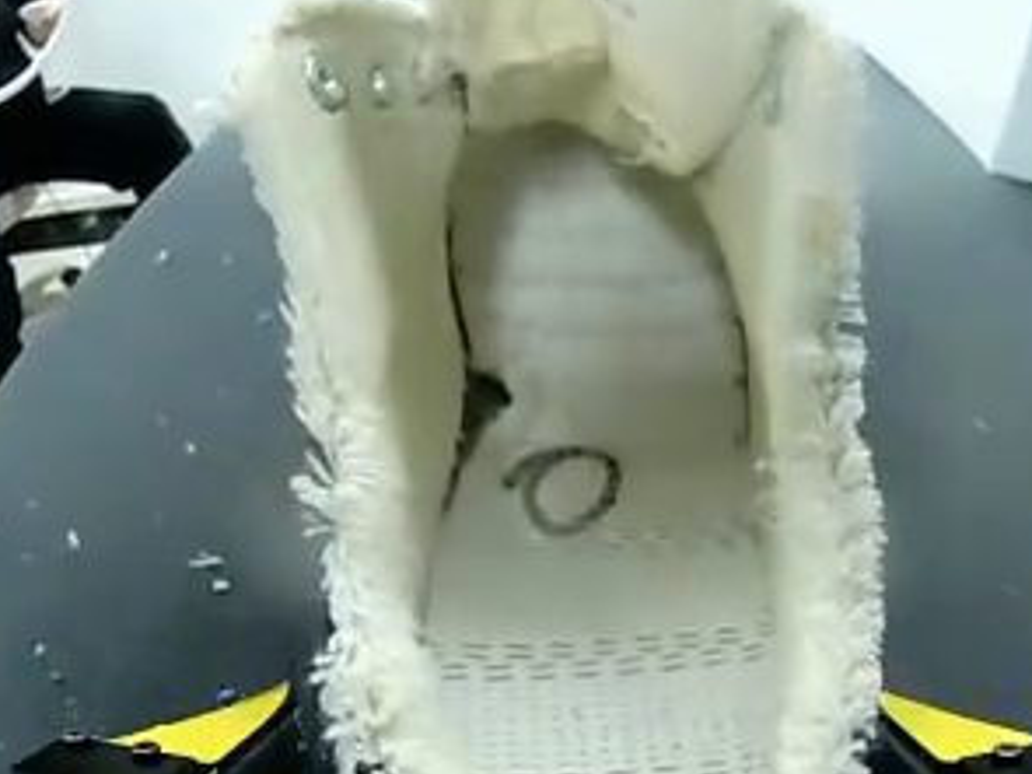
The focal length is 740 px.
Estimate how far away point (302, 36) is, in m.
0.100
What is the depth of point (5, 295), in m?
0.970
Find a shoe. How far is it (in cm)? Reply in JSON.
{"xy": [561, 176], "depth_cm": 16.1}
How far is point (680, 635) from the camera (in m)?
0.125
